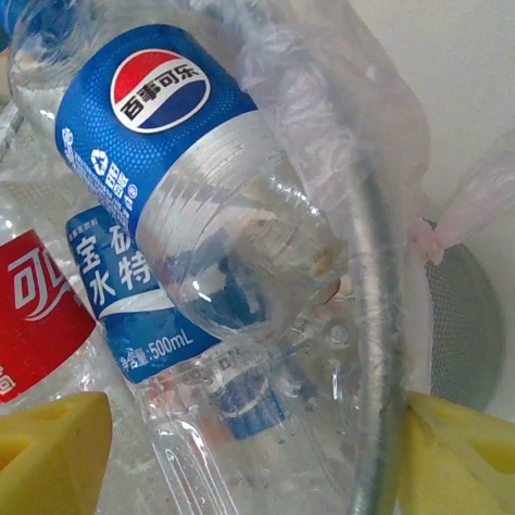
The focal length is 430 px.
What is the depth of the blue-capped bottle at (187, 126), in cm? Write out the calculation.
Real span ≈ 5.0 cm
Edge pixels: (99, 197), (237, 87)
Span in pixels = √((237 − 99)² + (197 − 87)²) = 176 px
Depth = focal length × real span ÷ span in pixels = 430 × 5.0 ÷ 176 = 12.2 cm
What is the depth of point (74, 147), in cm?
12.3
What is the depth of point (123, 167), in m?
0.115
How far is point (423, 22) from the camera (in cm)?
37.6
